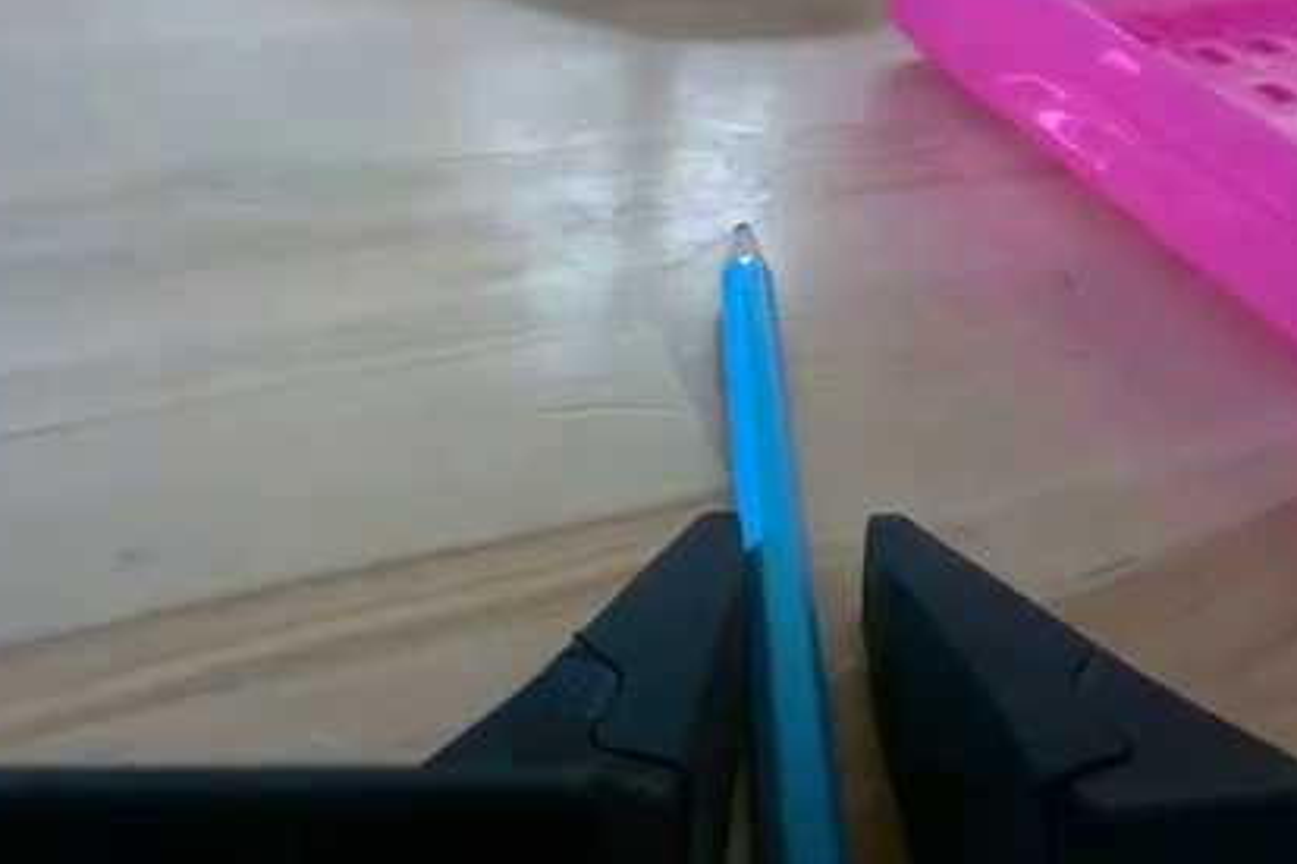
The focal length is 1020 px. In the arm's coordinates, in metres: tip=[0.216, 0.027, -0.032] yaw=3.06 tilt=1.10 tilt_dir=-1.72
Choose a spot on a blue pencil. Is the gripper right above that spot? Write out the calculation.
Blue pencil: at (786, 717)
Where the gripper would land: (813, 569)
Offset right in the image ≈ -0.007 m
Offset up in the image ≈ -0.025 m
Image right, in the arm's axes = (cos(yaw), sin(yaw)) = (cos(3.06), sin(3.06)) = (-0.997, 0.082)
Image up, in the arm's axes = (-sin(yaw), cos(yaw)) = (-0.082, -0.997)
Move = offset right × image right + offset up × image up = -0.007 × (-0.997, 0.082) + (-0.025) × (-0.082, -0.997) = (0.009, 0.024) m
Goal = tip + move = (0.216, 0.027) + (0.009, 0.024) = (0.225, 0.051) m
Distance to move = √(0.009² + 0.024²) = 0.026 m
Lined up (within 0.02 m)? 0.026 ≥ 0.02, so no
